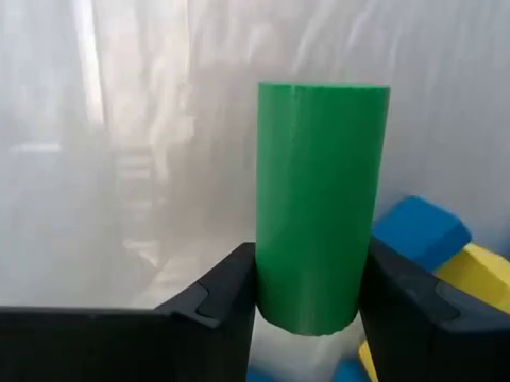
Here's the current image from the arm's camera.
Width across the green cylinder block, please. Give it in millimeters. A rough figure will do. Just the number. 27
